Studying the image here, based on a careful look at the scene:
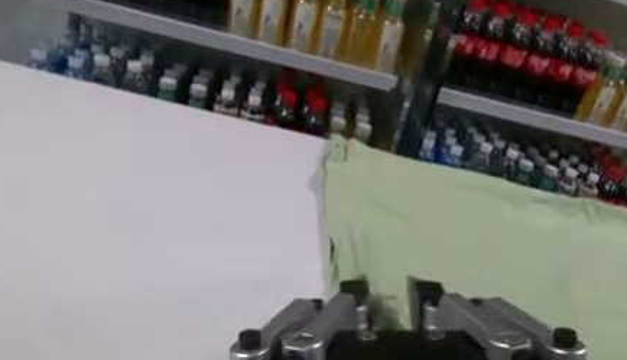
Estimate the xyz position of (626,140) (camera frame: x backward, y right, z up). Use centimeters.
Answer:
(-124.8, 87.8, 10.9)

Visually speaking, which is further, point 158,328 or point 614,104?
point 614,104

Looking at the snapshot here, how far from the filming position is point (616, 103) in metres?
1.238

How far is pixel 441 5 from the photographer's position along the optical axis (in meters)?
1.036

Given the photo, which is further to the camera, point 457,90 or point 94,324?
point 457,90

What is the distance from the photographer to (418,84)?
1.115 m

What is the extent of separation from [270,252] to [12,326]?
0.144m

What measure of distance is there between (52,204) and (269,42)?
36.42 inches

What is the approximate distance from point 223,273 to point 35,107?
254 mm

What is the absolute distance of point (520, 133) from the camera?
4.940 ft

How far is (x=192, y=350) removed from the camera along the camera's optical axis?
24.2 centimetres

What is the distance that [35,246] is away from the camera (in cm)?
28.3

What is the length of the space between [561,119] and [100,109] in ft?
3.805

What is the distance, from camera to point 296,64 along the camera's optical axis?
1175 mm

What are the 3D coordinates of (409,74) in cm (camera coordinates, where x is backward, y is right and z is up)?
(-112.6, 23.2, 25.3)

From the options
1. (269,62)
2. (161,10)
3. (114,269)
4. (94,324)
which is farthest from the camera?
(269,62)

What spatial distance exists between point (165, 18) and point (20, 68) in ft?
2.240

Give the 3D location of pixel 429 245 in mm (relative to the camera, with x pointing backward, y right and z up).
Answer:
(-377, 94, -52)

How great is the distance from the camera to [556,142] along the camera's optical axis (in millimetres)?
1507

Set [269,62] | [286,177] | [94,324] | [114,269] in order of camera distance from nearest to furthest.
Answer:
[94,324] → [114,269] → [286,177] → [269,62]

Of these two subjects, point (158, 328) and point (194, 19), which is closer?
point (158, 328)

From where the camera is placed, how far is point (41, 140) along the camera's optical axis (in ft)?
1.258

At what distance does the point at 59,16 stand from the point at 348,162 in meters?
1.215
